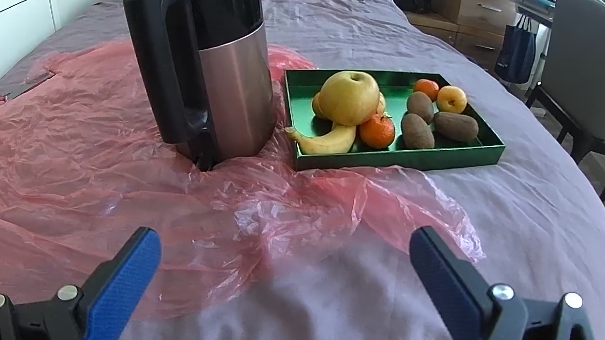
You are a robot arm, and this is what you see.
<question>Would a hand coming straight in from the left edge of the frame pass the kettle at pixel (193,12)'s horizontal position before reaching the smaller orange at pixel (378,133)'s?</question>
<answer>yes</answer>
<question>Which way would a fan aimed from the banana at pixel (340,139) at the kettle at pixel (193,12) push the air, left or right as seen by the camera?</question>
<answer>left</answer>
